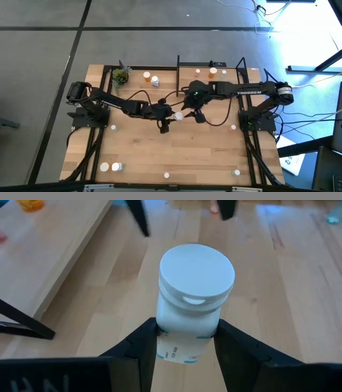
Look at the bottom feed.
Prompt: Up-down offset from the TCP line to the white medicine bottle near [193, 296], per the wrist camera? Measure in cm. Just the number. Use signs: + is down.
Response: -2.9

